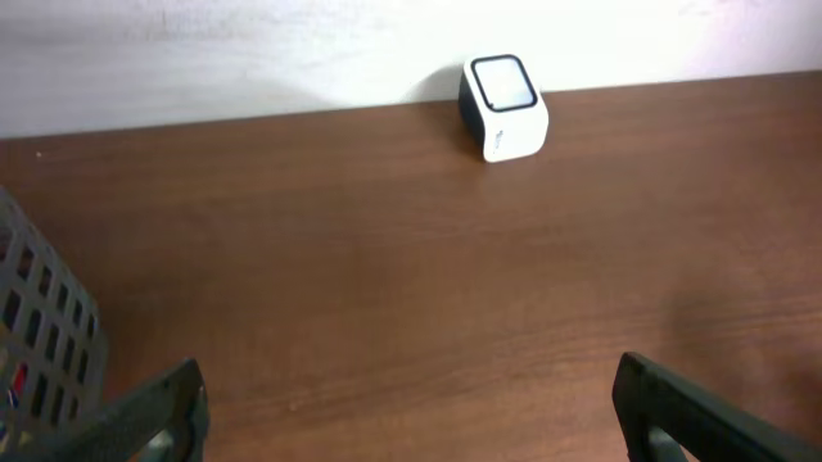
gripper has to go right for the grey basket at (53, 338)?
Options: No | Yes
No
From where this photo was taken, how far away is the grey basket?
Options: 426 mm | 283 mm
283 mm
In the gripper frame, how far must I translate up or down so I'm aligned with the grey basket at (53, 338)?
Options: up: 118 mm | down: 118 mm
down: 118 mm
